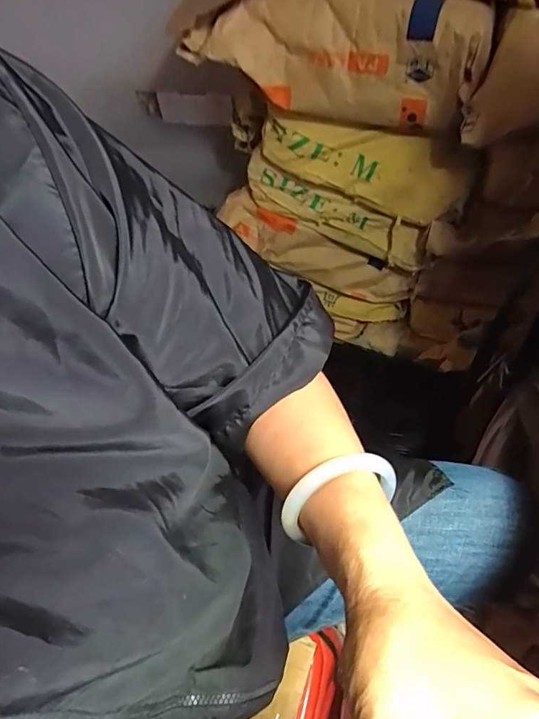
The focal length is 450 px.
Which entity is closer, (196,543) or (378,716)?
(378,716)

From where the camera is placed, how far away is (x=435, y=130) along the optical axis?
88.5cm

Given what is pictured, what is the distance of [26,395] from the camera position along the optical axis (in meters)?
0.168

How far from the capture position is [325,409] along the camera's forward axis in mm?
283

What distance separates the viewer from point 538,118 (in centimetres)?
79.5

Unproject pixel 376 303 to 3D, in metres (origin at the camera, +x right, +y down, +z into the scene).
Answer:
(0.306, -0.152, 1.309)

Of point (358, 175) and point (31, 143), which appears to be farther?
point (358, 175)

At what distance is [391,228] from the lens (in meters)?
1.064

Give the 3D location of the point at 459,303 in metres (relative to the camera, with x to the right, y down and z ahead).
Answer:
(0.482, -0.136, 1.155)

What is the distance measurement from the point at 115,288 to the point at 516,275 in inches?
39.31

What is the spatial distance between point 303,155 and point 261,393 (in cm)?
86.8

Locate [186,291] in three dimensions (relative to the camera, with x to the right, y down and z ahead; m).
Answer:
(-0.041, -0.033, 0.238)

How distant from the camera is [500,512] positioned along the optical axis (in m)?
0.372

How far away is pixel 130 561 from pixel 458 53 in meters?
0.872

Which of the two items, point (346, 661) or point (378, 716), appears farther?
point (346, 661)

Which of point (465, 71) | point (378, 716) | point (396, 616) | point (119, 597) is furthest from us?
point (465, 71)

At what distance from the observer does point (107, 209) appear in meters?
0.195

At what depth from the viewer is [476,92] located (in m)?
0.822

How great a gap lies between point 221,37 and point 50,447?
3.031 feet

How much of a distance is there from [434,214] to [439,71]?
0.831 feet

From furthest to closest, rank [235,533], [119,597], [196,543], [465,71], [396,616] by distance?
[465,71] → [235,533] → [196,543] → [119,597] → [396,616]

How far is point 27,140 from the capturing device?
17.5cm

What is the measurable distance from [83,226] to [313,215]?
102.0 cm
